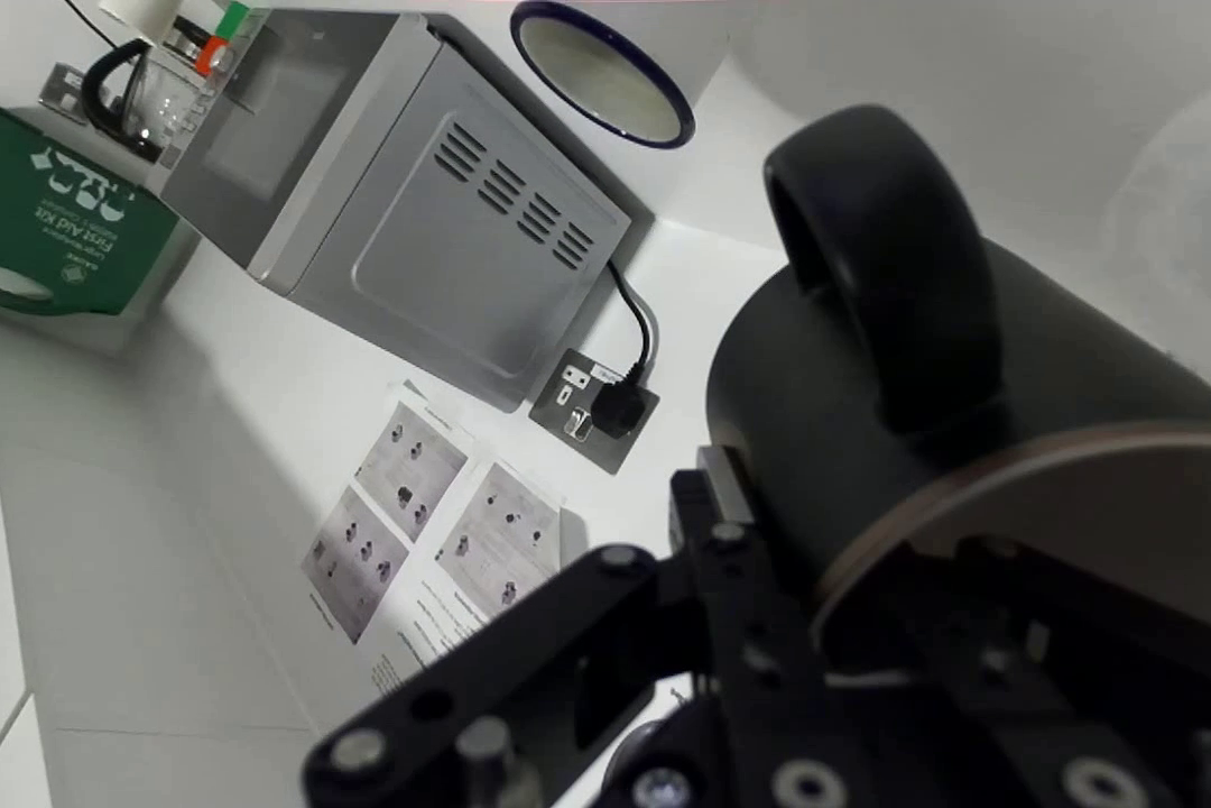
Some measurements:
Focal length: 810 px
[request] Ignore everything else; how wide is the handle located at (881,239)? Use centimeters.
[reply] about 2.2 cm
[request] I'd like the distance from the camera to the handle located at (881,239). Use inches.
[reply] about 4.6 in
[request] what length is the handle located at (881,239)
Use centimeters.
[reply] about 5.1 cm
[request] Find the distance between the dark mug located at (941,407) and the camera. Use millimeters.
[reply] about 124 mm
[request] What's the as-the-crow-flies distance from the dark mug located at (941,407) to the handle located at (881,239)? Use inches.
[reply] about 1.1 in
